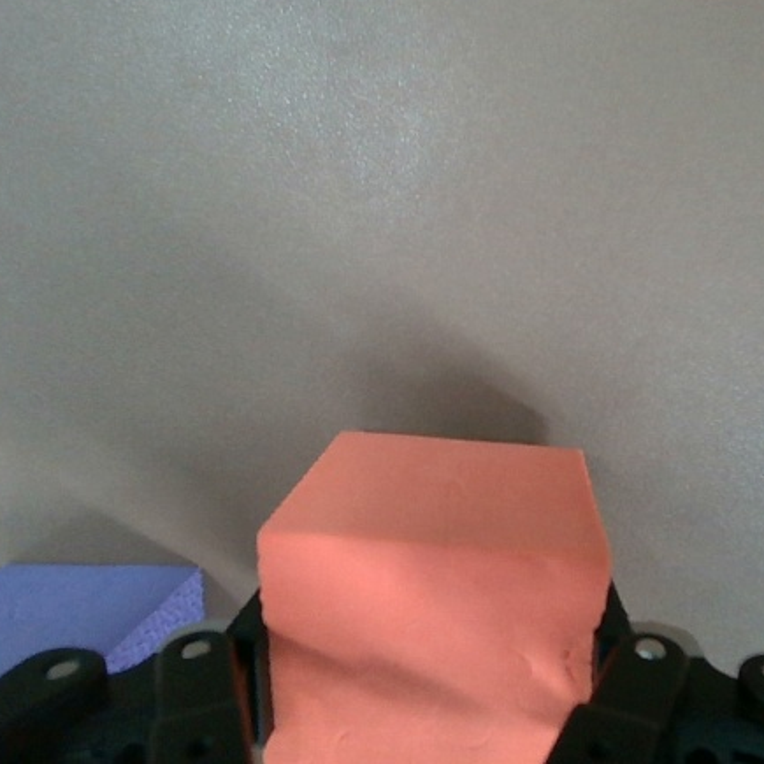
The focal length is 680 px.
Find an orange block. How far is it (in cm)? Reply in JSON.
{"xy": [434, 569], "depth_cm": 11.7}
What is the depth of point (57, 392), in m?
0.191
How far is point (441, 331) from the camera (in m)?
0.185
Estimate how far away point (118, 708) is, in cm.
10.5
